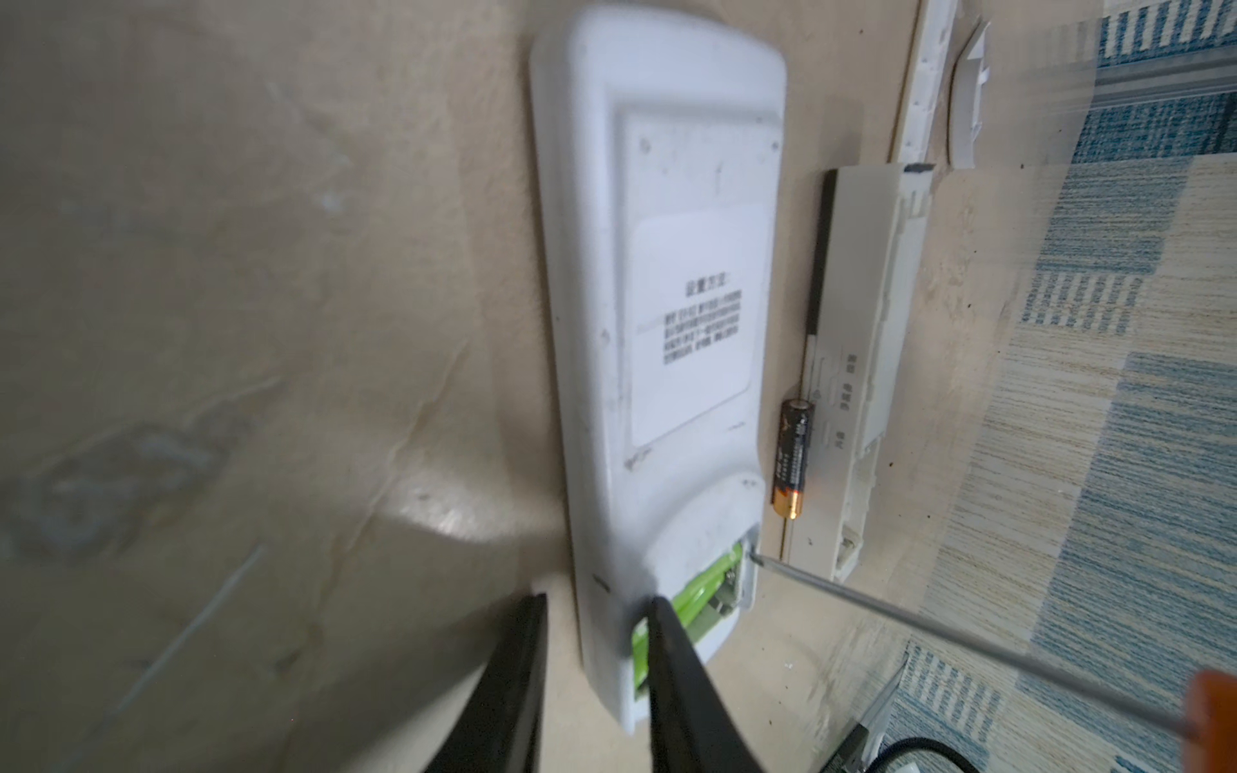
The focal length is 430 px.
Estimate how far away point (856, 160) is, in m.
0.15
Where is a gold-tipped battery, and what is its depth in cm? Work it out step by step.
Location: (796, 409)
Opposite edges: (784, 517), (798, 399)
Apparent span = sqrt((798 - 784)^2 + (517 - 399)^2) = 119 px
Actual span ≈ 4.4 cm
Depth = focal length * actual span / apparent span = 430 * 4.4 / 119 = 15.9 cm
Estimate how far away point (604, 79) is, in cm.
6.1
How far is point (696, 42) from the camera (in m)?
0.07
